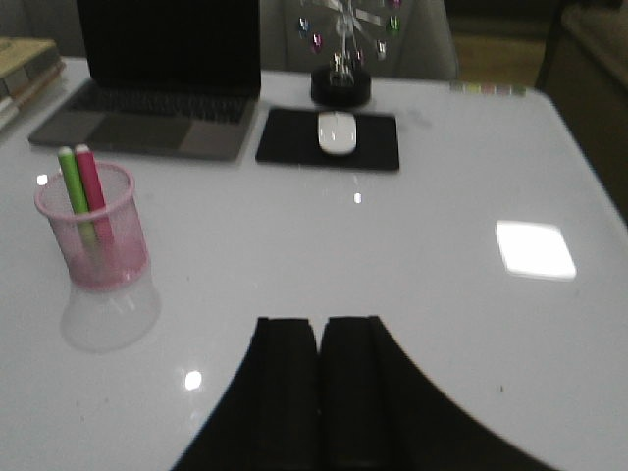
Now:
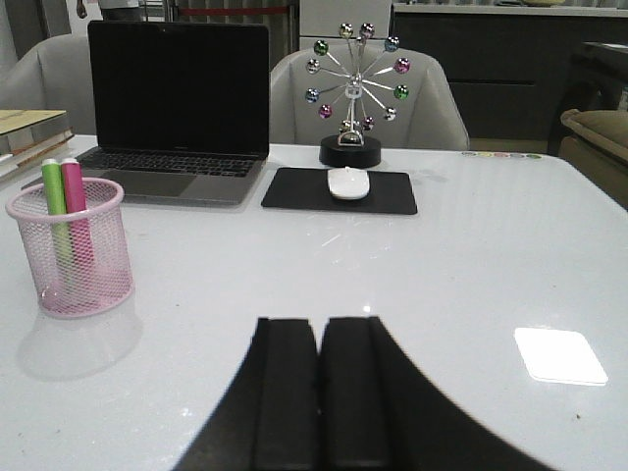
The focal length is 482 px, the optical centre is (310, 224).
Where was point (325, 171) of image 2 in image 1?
[315, 115]
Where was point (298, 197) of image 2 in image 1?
[291, 149]
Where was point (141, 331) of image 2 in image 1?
[161, 302]
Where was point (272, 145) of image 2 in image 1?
[263, 75]
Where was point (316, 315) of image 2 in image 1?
[307, 286]
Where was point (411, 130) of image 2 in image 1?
[403, 54]
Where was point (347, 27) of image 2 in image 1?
out of view
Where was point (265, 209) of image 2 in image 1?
[259, 164]
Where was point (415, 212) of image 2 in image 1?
[399, 169]
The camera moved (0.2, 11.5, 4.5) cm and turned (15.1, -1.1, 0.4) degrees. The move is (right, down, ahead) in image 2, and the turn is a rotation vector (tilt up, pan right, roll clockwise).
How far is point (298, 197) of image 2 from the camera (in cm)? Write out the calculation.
Same point in image 1: (291, 149)
Lens distortion: small
With the camera's turn undone = (291, 149) rotated by (-15.1, 1.1, -0.4) degrees = (300, 277)
Parallax in y = 277 − 197 = 80 px
Pixels from centre = 277 − 224 = 53 px
Depth = (focal length × move down − pixels from centre × move ahead) / parallax = (482 × 11.5 − 53 × 4.5) / 80 = (5543 − 238.5) / 80 = 5304.5 / 80 = 66.3 cm
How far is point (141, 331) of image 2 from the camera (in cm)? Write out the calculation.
Same point in image 1: (161, 302)
Lens distortion: small
With the camera's turn undone = (161, 302) rotated by (-15.1, 1.1, -0.4) degrees = (160, 442)
Parallax in y = 442 − 331 = 111 px
Pixels from centre = 442 − 224 = 218 px
Depth = (focal length × move down − pixels from centre × move ahead) / parallax = (482 × 11.5 − 218 × 4.5) / 111 = (5543 − 981) / 111 = 4562 / 111 = 41.1 cm
